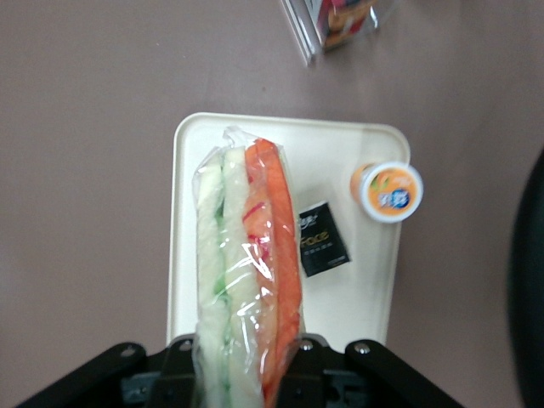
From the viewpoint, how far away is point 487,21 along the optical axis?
0.344m

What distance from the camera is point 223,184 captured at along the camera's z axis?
0.159m

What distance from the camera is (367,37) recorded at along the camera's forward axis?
35.3 centimetres

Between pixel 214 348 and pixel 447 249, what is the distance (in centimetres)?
34.2

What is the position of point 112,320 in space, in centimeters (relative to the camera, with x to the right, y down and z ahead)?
(-21.1, 15.0, 42.1)

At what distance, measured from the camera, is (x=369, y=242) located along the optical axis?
1.255 ft

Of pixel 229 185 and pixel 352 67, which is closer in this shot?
pixel 229 185

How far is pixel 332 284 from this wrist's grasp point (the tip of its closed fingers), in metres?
0.254

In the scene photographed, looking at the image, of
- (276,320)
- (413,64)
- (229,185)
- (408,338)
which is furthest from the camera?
(408,338)

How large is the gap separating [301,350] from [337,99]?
314 mm

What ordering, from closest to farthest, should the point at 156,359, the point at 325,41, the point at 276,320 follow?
the point at 156,359 → the point at 276,320 → the point at 325,41

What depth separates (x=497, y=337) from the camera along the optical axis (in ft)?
1.280

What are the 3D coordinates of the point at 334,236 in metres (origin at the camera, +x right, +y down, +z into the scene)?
(0.063, 0.035, 0.355)

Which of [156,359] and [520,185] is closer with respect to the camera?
[156,359]

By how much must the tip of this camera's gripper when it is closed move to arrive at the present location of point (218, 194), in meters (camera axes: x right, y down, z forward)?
(-0.018, -0.058, 0.002)

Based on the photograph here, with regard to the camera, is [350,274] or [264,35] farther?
[350,274]

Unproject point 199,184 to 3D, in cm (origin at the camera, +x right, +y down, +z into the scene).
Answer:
(-3.8, -1.0, 16.5)

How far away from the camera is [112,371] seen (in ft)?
0.315

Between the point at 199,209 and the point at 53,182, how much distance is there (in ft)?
1.125

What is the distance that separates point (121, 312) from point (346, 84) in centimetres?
39.2

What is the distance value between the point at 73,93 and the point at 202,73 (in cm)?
15.8

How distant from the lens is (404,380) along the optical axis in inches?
3.53

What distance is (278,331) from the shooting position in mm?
124

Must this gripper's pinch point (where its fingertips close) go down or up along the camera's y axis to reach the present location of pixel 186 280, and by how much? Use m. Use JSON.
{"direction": "down", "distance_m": 0.040}

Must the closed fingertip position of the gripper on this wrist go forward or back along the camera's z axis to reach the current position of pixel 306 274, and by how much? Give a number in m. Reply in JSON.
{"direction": "forward", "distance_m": 0.211}

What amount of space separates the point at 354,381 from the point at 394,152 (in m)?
0.310

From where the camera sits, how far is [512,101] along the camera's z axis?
1.159 ft
